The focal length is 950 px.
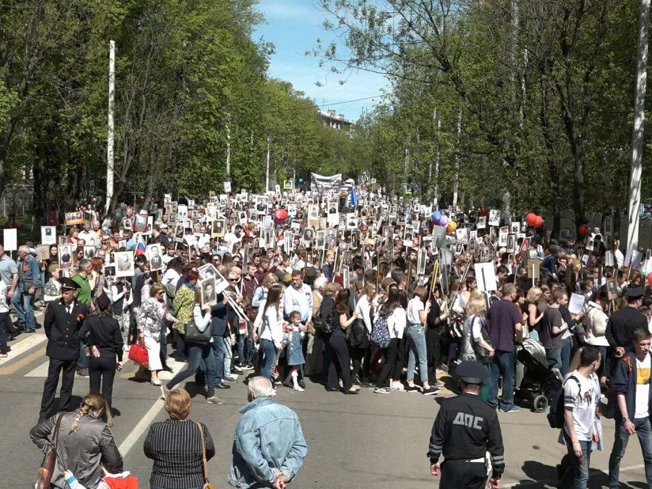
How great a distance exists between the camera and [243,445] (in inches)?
239

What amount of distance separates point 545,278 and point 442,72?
1159 cm

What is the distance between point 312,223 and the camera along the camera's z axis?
2750 centimetres

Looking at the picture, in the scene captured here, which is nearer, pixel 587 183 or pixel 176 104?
pixel 587 183

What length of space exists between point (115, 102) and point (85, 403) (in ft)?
95.9

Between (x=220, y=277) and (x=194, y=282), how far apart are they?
27.0 inches

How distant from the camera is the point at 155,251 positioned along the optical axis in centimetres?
1712

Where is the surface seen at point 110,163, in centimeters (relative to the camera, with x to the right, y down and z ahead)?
(-711, -268, 3104)

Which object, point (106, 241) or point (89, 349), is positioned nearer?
point (89, 349)

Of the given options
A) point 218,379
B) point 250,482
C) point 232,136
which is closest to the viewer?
point 250,482

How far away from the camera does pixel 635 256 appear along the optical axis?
1891 centimetres

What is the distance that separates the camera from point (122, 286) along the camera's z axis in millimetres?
16596

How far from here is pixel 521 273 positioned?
774 inches

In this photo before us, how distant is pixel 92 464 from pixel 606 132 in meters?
27.6

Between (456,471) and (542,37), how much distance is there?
20.8 meters

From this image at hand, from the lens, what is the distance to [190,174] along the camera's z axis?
4571cm

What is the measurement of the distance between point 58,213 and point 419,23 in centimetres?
1821

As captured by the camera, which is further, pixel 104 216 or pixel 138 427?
pixel 104 216

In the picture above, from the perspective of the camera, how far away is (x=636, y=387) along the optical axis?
836 cm

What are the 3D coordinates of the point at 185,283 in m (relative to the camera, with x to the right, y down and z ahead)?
(-1.88, 0.52, 12.62)

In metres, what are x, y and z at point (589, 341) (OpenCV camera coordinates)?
(3.40, 1.25, 12.34)

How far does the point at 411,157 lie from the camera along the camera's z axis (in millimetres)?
32467

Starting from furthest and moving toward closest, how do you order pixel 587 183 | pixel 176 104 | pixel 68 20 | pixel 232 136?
1. pixel 232 136
2. pixel 176 104
3. pixel 587 183
4. pixel 68 20
